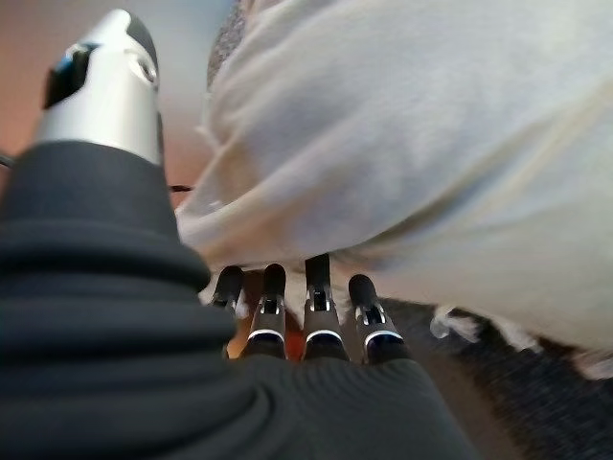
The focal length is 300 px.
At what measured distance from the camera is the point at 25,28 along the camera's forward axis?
2.122ft

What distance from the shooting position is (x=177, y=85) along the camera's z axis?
2.352 ft

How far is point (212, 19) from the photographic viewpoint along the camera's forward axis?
25.88 inches

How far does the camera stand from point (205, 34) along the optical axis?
671 millimetres

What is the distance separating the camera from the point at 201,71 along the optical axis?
709 mm

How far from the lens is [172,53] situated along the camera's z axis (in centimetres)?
68.2
